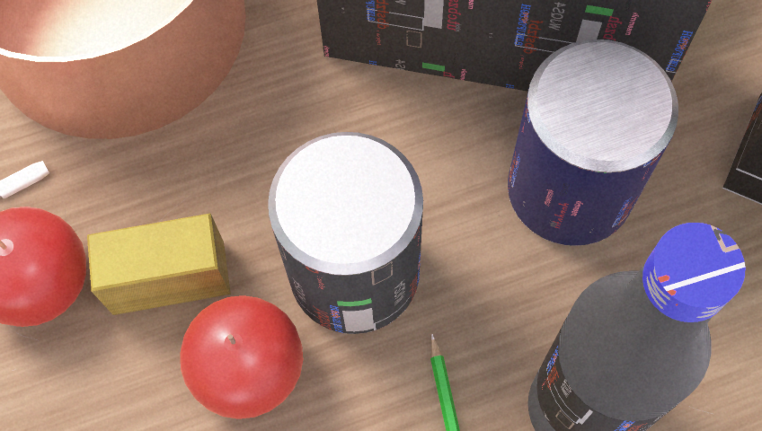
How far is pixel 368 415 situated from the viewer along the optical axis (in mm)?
551

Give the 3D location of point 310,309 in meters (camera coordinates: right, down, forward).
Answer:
(-0.038, 0.051, 0.547)

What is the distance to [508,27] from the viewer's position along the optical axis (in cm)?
56.5

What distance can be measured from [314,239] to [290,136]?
157 mm

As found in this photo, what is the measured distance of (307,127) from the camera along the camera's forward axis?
0.62 m

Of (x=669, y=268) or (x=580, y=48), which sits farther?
(x=580, y=48)

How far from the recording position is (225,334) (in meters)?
0.51

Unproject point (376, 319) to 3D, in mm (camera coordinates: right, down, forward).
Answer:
(-2, 56, 546)

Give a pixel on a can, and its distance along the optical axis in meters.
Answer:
[349, 230], 0.474 meters

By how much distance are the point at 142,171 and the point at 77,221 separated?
47 mm

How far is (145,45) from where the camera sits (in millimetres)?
539

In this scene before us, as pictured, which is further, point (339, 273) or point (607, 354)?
point (339, 273)

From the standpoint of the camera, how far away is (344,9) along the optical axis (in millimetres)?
582

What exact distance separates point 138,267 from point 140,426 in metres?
0.09

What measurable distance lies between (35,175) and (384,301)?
0.23 metres

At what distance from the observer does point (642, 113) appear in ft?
1.62

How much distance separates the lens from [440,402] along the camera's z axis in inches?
21.61

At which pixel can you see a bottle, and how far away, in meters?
[638,337], 0.378 meters

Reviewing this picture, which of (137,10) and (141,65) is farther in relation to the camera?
(137,10)
